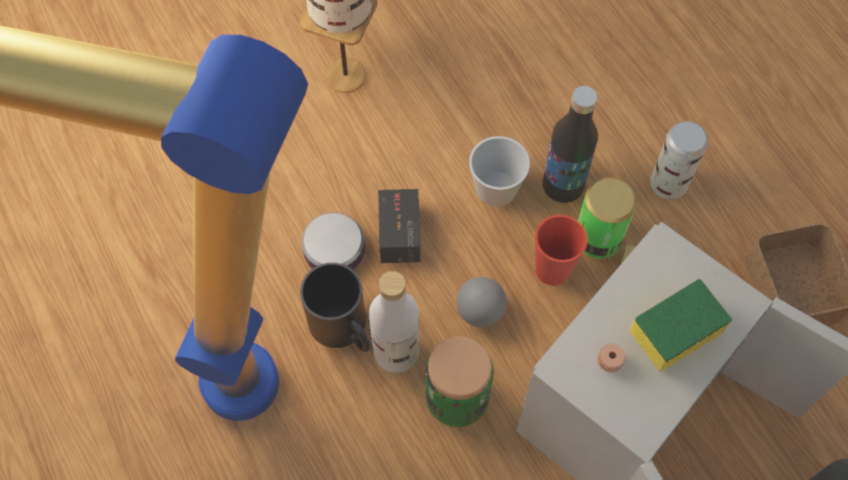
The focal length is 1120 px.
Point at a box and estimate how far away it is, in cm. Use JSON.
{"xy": [399, 226], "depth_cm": 150.7}
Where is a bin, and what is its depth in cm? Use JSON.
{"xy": [802, 271], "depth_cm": 153.2}
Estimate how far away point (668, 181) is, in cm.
153.4
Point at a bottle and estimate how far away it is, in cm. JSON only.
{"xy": [394, 325], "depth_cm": 133.4}
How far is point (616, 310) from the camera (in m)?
1.258
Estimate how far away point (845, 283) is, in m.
1.481
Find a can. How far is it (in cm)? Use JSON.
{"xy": [678, 160], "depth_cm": 147.9}
